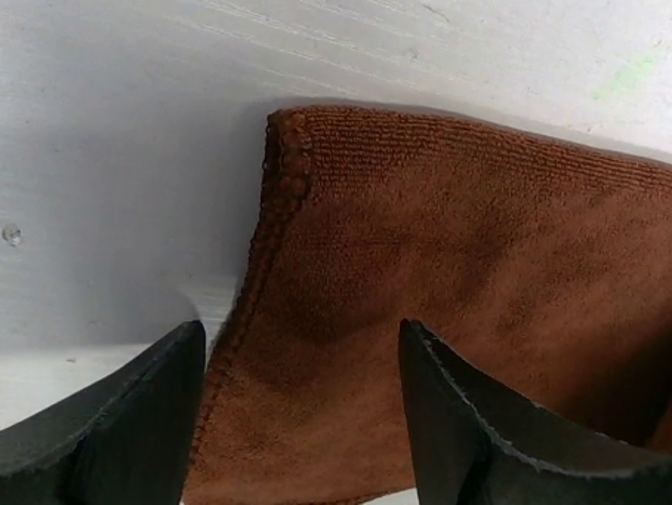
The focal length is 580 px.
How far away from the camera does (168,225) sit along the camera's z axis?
0.429 feet

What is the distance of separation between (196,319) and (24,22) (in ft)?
0.26

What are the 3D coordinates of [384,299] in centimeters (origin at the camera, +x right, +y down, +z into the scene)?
(1.3, 1.3, 15.9)

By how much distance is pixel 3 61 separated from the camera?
0.10 m

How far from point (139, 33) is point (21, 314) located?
7.2cm

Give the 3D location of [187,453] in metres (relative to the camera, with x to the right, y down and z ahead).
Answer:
(-0.033, 0.044, 0.128)

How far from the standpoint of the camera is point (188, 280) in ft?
0.47

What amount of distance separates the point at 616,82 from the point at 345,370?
0.11m

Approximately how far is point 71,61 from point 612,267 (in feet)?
0.53

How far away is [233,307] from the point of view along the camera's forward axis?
0.15m

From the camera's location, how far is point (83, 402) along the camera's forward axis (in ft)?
0.30

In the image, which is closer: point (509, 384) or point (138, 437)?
point (138, 437)

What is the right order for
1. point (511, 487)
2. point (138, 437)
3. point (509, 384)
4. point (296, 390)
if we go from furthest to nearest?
1. point (509, 384)
2. point (296, 390)
3. point (138, 437)
4. point (511, 487)

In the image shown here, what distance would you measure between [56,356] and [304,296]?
0.208ft

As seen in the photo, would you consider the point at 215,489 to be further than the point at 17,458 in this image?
Yes

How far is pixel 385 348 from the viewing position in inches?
6.74

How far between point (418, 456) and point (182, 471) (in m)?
0.05

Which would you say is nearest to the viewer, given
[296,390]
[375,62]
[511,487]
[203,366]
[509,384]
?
[511,487]

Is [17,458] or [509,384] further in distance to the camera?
[509,384]

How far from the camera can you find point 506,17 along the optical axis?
124 millimetres

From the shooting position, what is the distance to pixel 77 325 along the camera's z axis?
5.51 inches

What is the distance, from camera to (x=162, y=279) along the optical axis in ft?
0.46

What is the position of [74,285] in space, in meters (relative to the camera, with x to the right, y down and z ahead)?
(-0.060, 0.007, 0.133)
